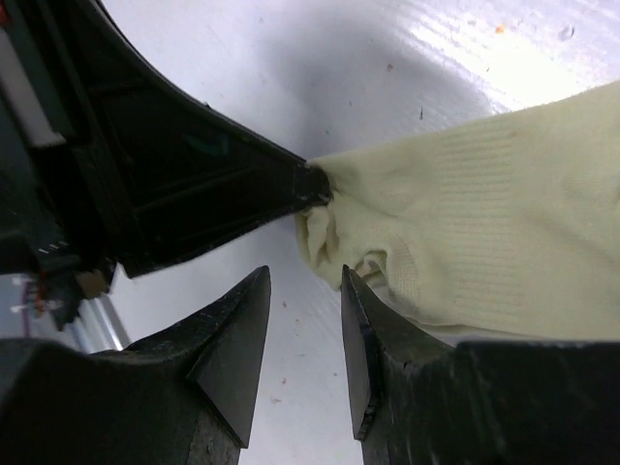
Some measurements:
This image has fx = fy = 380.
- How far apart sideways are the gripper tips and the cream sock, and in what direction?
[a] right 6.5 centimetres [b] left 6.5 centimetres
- a
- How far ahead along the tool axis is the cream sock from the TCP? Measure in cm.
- 0.9 centimetres.
